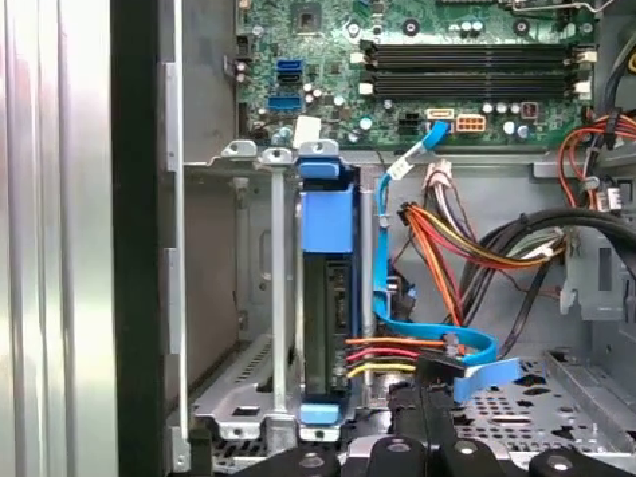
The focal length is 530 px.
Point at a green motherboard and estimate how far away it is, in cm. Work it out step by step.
Pixel: (376, 30)
Opposite edges: (238, 16), (593, 16)
Size in pixels = 593 − 238 = 355 px
Real size ≈ 24.8 cm
Depth = focal length × real size ÷ size in pixels = 530 × 24.8 ÷ 355 = 37.0 cm
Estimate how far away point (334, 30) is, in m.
0.37
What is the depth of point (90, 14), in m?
0.39
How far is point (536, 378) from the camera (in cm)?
34.5
